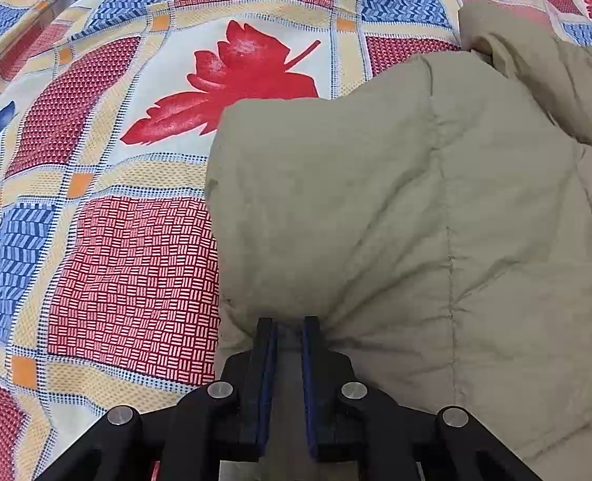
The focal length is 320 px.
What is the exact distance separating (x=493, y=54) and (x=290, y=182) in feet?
0.586

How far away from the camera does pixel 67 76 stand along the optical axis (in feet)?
0.707

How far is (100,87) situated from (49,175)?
93 millimetres

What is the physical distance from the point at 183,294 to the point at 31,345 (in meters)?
0.096

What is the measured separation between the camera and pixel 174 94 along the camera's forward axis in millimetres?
203

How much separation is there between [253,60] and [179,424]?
0.777 feet

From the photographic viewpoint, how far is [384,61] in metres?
0.222

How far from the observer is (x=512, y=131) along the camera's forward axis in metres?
0.139

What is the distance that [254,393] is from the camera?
0.250 feet

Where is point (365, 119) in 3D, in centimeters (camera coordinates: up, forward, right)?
(5.4, 13.5, 3.1)

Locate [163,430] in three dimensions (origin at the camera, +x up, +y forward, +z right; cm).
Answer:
(-4.5, 6.3, -3.1)

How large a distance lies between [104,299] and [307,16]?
0.867 feet

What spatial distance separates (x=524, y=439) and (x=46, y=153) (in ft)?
1.057

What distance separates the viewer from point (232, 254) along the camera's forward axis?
0.121m

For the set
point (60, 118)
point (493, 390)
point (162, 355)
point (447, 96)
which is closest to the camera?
point (493, 390)

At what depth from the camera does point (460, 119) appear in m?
0.142

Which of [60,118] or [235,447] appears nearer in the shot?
[235,447]

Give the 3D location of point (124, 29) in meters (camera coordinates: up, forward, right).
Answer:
(0.204, 0.231, -0.163)

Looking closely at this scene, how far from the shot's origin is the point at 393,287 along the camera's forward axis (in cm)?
11.0

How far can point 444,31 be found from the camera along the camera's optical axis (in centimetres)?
23.7

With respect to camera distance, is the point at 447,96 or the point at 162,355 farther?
the point at 447,96

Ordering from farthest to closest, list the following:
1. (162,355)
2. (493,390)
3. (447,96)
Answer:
1. (447,96)
2. (162,355)
3. (493,390)

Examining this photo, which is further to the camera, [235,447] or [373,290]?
[373,290]
